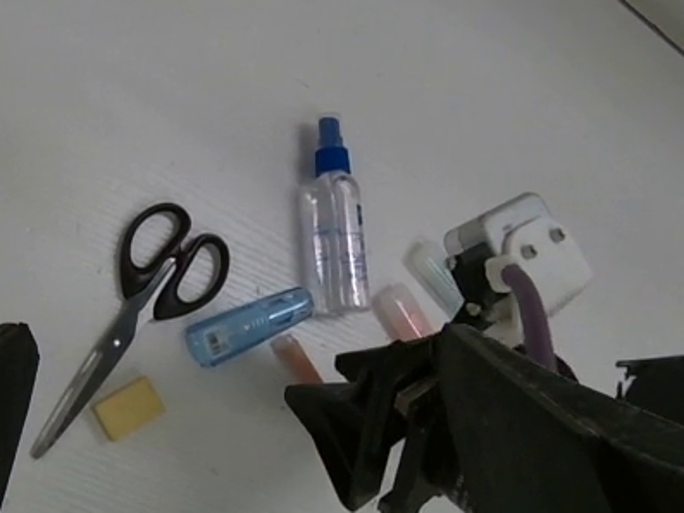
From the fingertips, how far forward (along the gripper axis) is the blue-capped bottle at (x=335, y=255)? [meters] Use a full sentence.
The forward distance from the fingertips along the approach axis to the blue-capped bottle at (x=335, y=255) is 0.186 meters.
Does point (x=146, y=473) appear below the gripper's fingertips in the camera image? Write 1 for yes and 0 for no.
1.
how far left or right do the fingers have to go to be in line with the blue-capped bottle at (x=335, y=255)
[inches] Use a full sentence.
The left-right offset of the blue-capped bottle at (x=335, y=255) with respect to the end effector is 2.1 inches to the right.
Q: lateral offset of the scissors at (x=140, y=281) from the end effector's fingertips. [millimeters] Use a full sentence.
Measured left/right from the fingertips, the scissors at (x=140, y=281) sits 61 millimeters to the left.
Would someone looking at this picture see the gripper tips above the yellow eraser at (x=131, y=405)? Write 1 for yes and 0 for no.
1.
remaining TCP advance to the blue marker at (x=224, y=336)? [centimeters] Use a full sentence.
Ignoring sideways offset, the blue marker at (x=224, y=336) is ahead of the fingertips along the gripper's axis by 13.0 centimeters.
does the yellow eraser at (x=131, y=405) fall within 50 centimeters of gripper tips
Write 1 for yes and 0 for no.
1
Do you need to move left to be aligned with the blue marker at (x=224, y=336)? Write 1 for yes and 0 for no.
1
